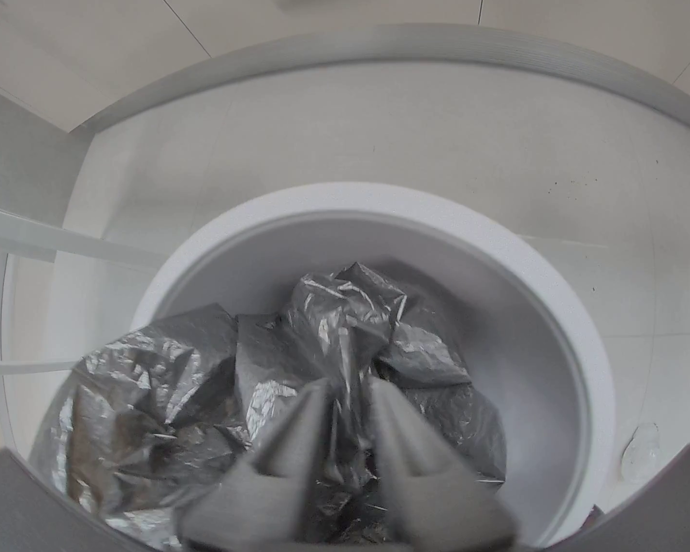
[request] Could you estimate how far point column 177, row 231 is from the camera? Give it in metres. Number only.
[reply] 0.429
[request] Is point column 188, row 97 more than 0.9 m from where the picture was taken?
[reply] no
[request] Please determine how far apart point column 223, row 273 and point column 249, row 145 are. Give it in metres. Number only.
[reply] 0.398
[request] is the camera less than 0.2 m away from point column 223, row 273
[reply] yes
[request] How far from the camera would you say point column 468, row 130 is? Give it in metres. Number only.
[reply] 0.324
